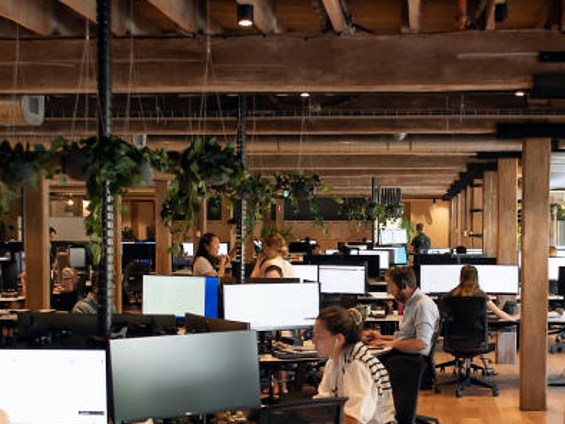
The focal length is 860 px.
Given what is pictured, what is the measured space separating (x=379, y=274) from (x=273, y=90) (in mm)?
6904

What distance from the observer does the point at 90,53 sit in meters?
7.10

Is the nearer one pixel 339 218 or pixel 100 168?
pixel 100 168

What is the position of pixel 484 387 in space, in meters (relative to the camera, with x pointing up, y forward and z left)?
(-2.07, 10.07, -2.39)

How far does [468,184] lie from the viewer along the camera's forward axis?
71.0 feet

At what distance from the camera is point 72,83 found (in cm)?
714

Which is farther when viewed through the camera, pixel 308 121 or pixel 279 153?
pixel 279 153

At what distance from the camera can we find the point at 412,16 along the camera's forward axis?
5844 millimetres

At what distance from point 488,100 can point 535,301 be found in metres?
2.44

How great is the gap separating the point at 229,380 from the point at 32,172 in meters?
2.08

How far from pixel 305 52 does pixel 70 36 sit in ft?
6.34

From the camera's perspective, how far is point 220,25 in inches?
284

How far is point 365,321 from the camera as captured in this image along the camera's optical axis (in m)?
9.76

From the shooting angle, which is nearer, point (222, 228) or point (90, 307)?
point (90, 307)

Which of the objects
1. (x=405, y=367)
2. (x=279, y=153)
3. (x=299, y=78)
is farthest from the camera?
(x=279, y=153)

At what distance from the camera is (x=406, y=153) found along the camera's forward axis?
46.2 feet

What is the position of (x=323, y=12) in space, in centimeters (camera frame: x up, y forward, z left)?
(149, 635, -31)

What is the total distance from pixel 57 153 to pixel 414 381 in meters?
2.54

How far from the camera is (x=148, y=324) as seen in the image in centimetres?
539

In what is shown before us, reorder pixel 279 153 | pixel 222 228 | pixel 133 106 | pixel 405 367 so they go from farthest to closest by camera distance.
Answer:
pixel 222 228 > pixel 279 153 > pixel 133 106 > pixel 405 367

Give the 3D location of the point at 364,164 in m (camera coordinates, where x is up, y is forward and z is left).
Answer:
(1.01, 17.86, -1.72)

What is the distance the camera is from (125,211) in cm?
866

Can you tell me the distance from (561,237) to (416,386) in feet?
92.3
